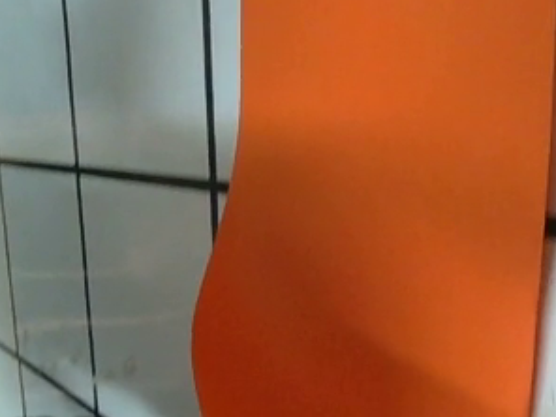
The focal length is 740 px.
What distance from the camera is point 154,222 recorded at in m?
0.246

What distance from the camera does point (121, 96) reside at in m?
0.257

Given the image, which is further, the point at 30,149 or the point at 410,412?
the point at 30,149

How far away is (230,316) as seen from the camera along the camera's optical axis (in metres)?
0.207

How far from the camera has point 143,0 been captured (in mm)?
238

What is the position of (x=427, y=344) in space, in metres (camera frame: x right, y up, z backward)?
(0.031, -0.028, -0.149)

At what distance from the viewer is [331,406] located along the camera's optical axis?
0.577 ft

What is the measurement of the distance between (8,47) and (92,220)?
104 mm

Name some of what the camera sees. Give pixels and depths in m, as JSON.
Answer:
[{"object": "paper", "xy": [391, 211], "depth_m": 0.155}]

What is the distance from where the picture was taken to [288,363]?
188mm

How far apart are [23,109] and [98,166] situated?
0.079 m

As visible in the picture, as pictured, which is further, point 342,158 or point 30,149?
point 30,149

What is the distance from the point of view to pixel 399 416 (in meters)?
0.157

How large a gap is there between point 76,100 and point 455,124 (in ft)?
0.609

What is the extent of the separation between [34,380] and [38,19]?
172 millimetres

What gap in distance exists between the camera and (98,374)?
300 mm

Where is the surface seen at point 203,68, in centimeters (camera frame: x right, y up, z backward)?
(-2.0, 3.8, -21.2)

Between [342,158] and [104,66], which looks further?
[104,66]
